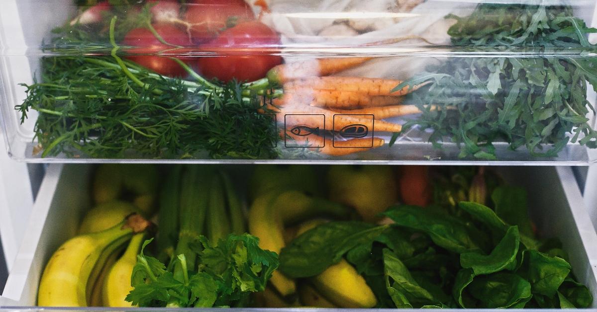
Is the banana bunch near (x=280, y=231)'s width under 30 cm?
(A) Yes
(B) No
(A)
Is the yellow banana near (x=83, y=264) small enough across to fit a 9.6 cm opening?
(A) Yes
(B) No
(A)
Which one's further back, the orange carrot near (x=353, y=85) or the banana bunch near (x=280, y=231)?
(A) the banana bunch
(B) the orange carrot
(A)
